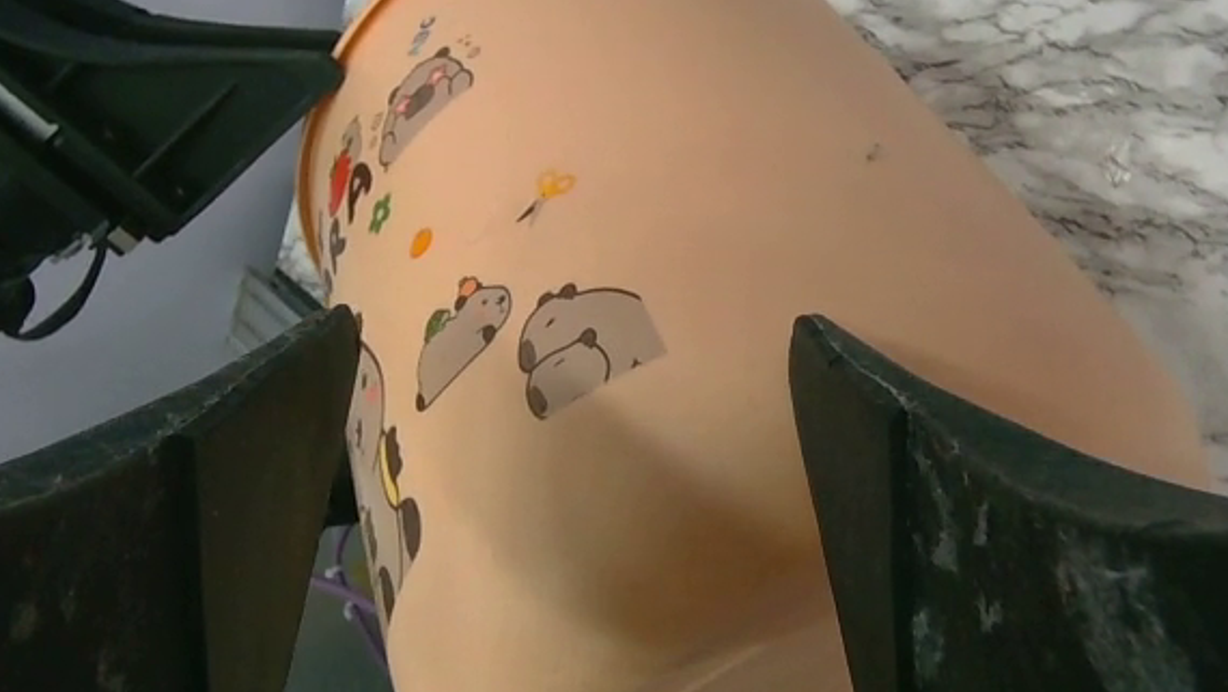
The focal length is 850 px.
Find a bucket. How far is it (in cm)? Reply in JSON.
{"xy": [606, 149], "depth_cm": 19.9}
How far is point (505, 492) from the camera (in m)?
0.165
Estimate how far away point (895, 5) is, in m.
0.394
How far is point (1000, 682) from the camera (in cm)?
7.1
